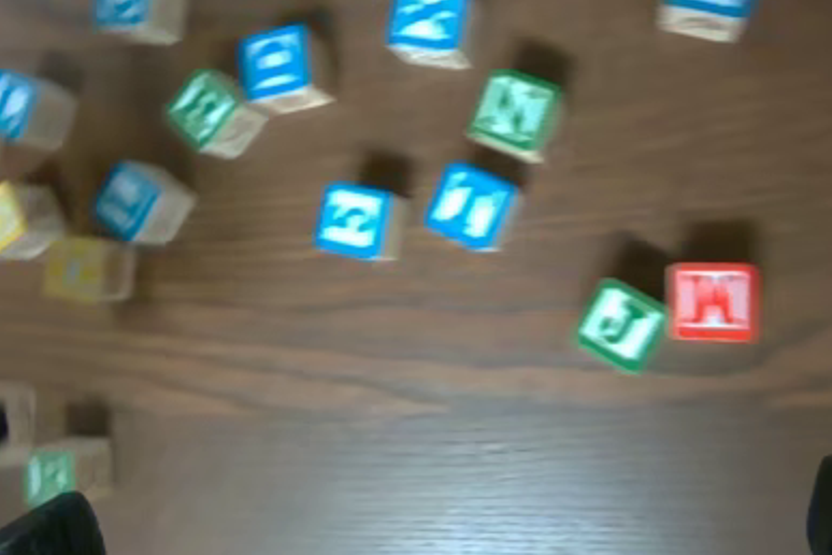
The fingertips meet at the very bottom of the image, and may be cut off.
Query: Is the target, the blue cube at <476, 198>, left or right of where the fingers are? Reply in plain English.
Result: To line up with the blue cube at <476, 198>, the gripper must shift right.
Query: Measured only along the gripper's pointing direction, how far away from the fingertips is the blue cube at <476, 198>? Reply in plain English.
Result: Only counting the approach direction, the blue cube at <476, 198> is forward of the fingertip plane by 21.4 cm.
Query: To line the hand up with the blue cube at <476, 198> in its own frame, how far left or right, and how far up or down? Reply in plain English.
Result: The alignment correction needed for the blue cube at <476, 198> in gripper coordinates is 1.7 cm to the right and 2.1 cm down.
